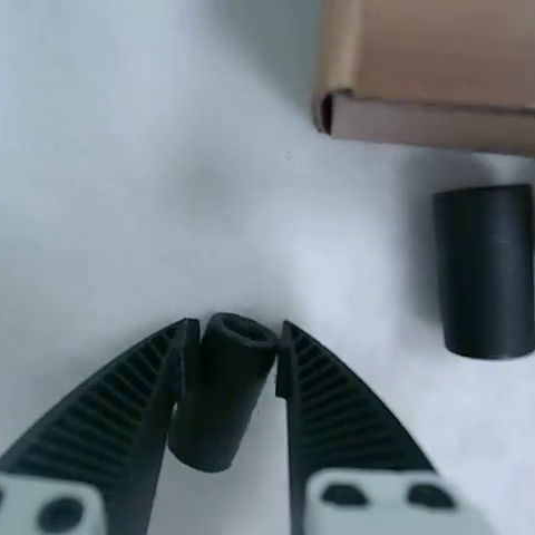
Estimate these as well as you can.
The longest measurement of the sleeve at (x=220, y=397) is around 4 centimeters.
